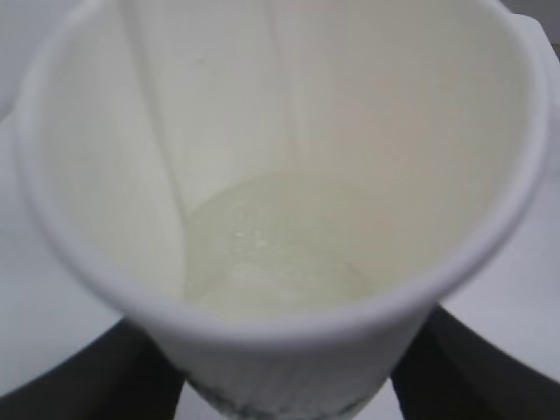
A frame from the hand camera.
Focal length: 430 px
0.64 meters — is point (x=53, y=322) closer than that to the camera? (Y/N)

Y

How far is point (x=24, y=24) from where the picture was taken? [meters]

Approximately 0.542 meters

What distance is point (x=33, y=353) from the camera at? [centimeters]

Approximately 27.3 centimeters

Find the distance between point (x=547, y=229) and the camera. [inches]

Approximately 12.5 inches

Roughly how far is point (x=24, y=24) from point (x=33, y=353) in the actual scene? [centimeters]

Approximately 44.4 centimeters

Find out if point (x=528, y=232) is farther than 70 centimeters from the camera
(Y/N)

N

